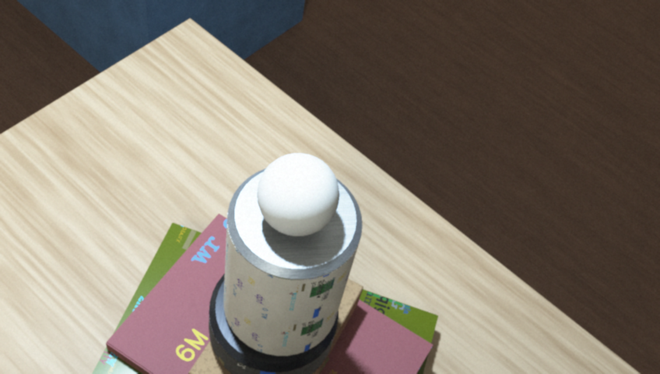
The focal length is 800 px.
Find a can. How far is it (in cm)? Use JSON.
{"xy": [286, 274], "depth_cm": 41.3}
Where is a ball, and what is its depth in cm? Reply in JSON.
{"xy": [298, 195], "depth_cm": 39.2}
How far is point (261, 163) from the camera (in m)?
0.708
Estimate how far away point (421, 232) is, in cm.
68.8
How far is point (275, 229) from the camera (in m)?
0.411
